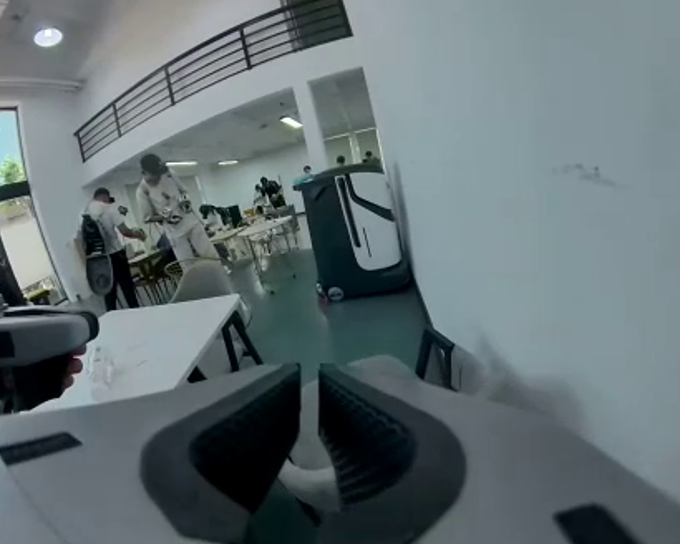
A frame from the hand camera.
Find which of the spot at <335, 322> and the spot at <143, 77> lies farther from the camera.
spot at <143, 77>

Depth reading at the spot at <506, 50>, in meters?
0.26

The spot at <334, 63> vs the spot at <312, 312>: is the first one farther from the camera? Reply YES or NO.
YES

How far is the spot at <506, 387> from me, looking through this camera, in meters?
0.52

what depth is the spot at <238, 115> at
Measure in meters.
3.36

How far is the spot at <506, 50> located from the spot at <334, 63>, in meters?
3.33

